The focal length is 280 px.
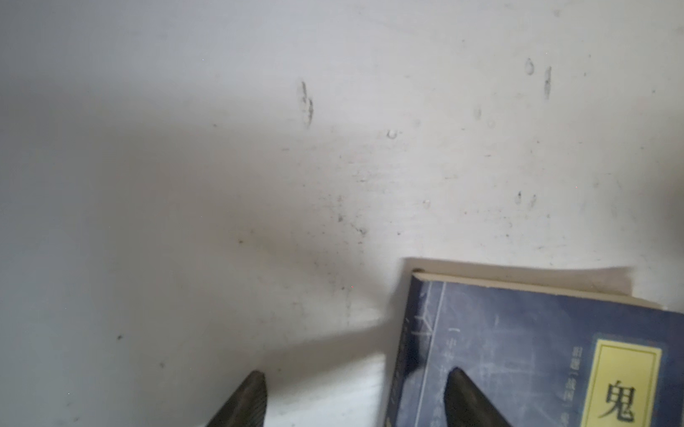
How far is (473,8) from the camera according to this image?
0.098m

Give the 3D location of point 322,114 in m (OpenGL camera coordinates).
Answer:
(-0.006, 0.029, -0.091)

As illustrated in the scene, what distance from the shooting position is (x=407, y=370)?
102 mm

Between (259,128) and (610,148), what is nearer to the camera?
(259,128)

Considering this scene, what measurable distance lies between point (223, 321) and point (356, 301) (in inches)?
1.76

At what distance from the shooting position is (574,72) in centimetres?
11.1

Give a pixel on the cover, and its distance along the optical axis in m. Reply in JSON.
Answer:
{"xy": [520, 344], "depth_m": 0.108}

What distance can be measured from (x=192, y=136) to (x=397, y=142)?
0.063 meters

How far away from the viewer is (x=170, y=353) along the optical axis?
90 millimetres

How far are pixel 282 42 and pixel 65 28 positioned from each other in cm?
5.3

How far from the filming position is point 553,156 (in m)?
0.112

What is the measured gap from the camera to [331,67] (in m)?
0.090

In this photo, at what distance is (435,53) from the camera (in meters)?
0.097

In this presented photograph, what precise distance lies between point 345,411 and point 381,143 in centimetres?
9.5

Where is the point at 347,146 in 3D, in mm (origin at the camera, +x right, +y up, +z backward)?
(2, 21, -93)

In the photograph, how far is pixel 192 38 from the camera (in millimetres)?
81

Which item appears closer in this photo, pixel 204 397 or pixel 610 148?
pixel 204 397

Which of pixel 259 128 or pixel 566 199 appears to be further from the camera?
pixel 566 199
